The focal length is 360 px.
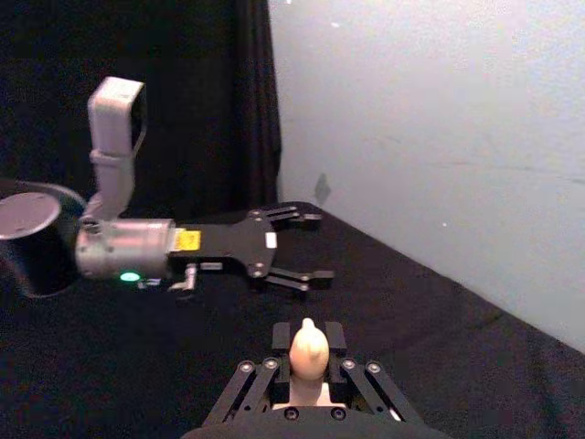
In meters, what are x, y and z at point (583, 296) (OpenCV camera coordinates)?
(0.306, 0.080, 0.373)

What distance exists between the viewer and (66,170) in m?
0.791

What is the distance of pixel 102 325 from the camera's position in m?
0.443

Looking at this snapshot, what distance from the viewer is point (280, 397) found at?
13.0 centimetres

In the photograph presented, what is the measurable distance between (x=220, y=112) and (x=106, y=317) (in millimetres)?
599

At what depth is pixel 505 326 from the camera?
0.413 m

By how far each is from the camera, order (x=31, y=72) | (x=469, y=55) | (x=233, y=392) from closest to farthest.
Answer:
(x=233, y=392), (x=469, y=55), (x=31, y=72)

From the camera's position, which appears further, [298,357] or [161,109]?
[161,109]

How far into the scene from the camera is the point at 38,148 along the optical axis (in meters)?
0.756

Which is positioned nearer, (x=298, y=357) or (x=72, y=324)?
(x=298, y=357)

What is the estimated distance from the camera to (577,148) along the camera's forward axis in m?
0.352

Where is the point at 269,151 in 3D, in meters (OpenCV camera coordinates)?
(-0.056, -0.179, 0.941)

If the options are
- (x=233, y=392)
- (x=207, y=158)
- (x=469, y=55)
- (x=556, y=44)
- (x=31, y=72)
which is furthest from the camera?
(x=207, y=158)

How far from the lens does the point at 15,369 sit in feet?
1.211

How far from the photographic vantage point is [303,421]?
0.094m

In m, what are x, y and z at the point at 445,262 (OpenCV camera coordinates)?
(0.228, 0.062, 0.528)

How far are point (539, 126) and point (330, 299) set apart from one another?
312 mm

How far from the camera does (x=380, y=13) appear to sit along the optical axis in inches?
21.48

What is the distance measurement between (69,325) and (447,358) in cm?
44.3

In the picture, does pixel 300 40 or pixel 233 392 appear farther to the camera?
pixel 300 40

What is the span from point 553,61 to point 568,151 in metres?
0.090

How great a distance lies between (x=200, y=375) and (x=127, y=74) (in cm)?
69.2

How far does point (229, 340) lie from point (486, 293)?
1.109 feet
